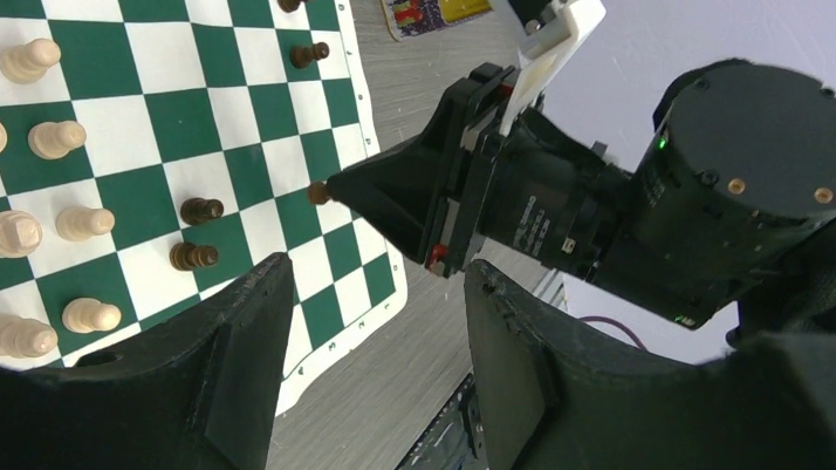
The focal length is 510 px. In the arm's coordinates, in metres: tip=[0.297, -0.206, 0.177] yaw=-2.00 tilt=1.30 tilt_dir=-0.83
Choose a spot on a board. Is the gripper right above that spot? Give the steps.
Board: pixel (225, 125)
Spot straight below the gripper: (104, 282)
Gap right in the image ≈ 0.058 m
Gap up in the image ≈ 0.097 m
Image right, in the arm's axes = (cos(yaw), sin(yaw)) = (cos(-2.00), sin(-2.00)) = (-0.416, -0.909)
Image up, in the arm's axes = (-sin(yaw), cos(yaw)) = (0.909, -0.416)
Move = gap right · image right + gap up · image up = 0.058 · (-0.416, -0.909) + 0.097 · (0.909, -0.416) = (0.064, -0.093) m
New position = tip + move = (0.297, -0.206) + (0.064, -0.093) = (0.361, -0.299) m
Distance to move = √(0.064² + (-0.093)²) = 0.113 m
Lined up (within 0.02 m)? 0.113 ≥ 0.02, so no
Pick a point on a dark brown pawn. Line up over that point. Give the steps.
Dark brown pawn: pixel (303, 55)
Spot straight below the gripper: (104, 282)
Gap right in the image ≈ 0.110 m
Gap up in the image ≈ 0.164 m
Image right, in the arm's axes = (cos(yaw), sin(yaw)) = (cos(-2.00), sin(-2.00)) = (-0.416, -0.909)
Image up, in the arm's axes = (-sin(yaw), cos(yaw)) = (0.909, -0.416)
Move = gap right · image right + gap up · image up = 0.110 · (-0.416, -0.909) + 0.164 · (0.909, -0.416) = (0.103, -0.168) m
New position = tip + move = (0.297, -0.206) + (0.103, -0.168) = (0.400, -0.374) m
Distance to move = √(0.103² + (-0.168)²) = 0.197 m
Lined up before moving (within 0.02 m)? 0.197 ≥ 0.02, so no
